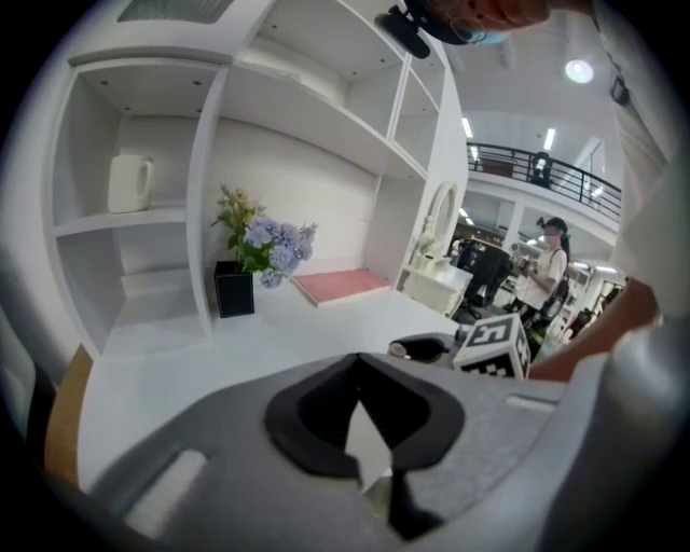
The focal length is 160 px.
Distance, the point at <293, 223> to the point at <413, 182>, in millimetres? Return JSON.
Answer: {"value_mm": 542}
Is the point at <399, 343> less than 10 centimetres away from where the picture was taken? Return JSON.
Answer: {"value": false}
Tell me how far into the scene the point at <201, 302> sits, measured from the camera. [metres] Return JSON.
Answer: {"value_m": 0.244}
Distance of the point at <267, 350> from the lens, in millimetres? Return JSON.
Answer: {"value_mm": 309}
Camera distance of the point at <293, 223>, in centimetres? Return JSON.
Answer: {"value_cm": 57.5}
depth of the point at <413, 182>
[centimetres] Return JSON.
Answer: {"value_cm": 64.1}
